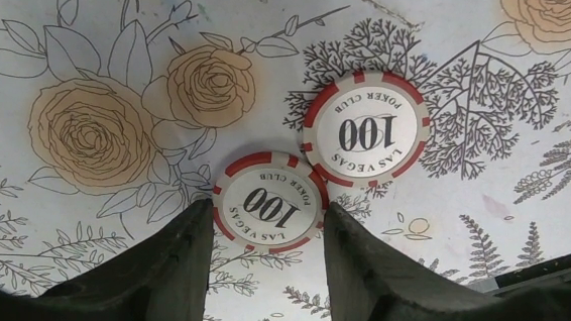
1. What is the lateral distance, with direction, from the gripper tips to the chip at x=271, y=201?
0.2 centimeters right, roughly.
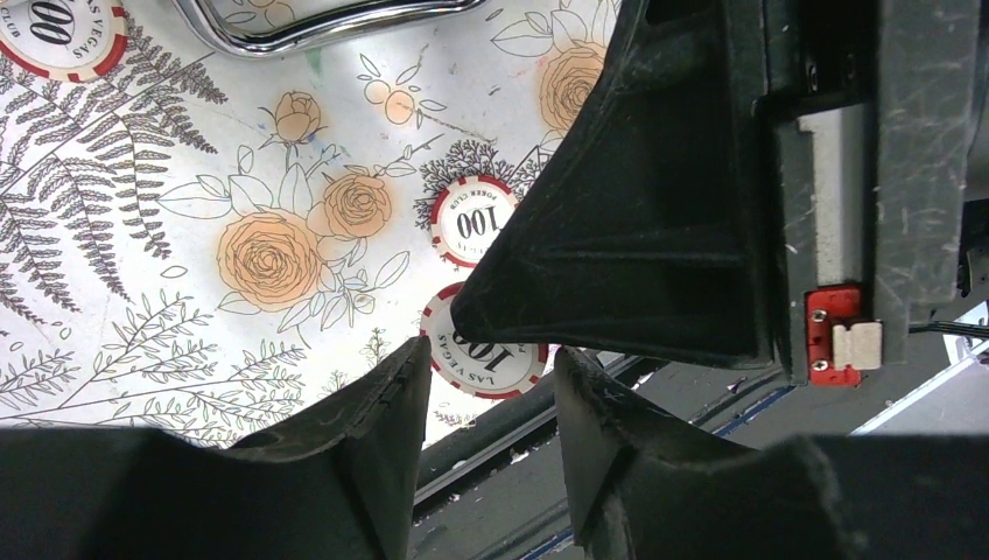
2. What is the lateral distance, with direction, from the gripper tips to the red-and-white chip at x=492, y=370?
0.1 centimeters right, roughly.
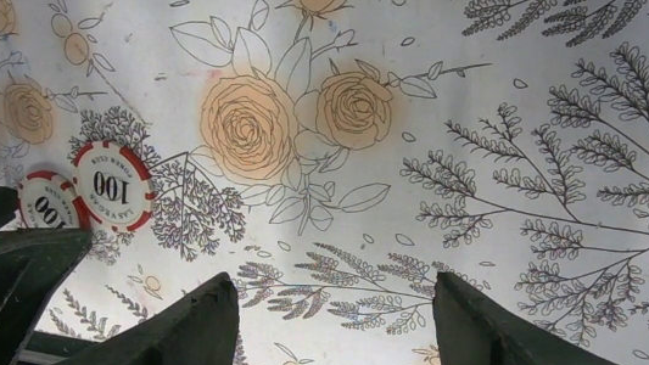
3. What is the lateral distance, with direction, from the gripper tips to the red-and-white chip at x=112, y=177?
9.3 centimeters left, roughly.
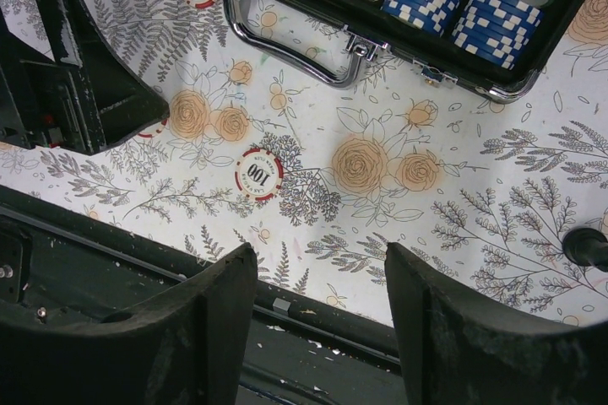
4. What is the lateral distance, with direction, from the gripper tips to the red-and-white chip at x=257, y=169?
4.9 centimeters left, roughly.
